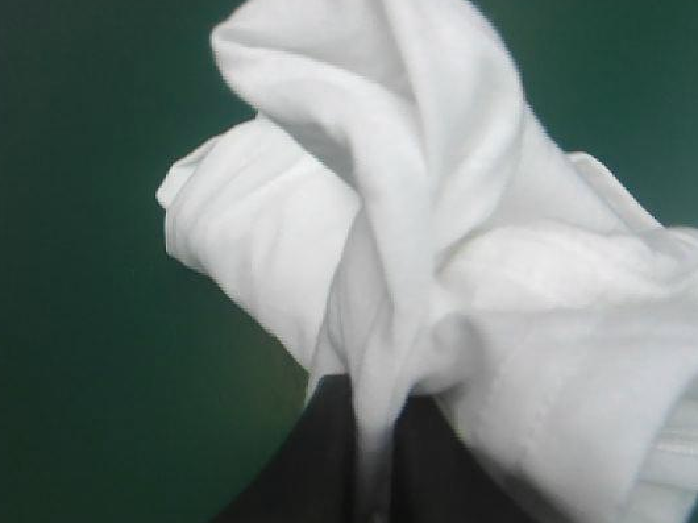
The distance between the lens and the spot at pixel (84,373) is 330 mm.
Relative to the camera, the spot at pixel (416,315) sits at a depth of 115 mm.
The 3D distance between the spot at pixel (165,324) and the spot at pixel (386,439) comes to 233 mm.
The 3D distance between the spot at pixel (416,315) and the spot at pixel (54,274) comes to 291 mm.
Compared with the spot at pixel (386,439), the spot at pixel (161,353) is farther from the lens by 210 mm.
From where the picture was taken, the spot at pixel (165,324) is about 318 mm away.
